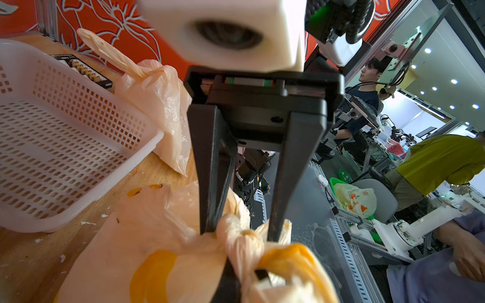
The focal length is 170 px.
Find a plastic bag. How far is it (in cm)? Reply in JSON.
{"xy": [150, 85], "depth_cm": 37.3}
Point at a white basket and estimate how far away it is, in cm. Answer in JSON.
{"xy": [76, 138], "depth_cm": 38.3}
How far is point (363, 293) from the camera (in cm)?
53.7
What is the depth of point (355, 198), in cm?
106.1
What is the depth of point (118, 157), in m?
0.405
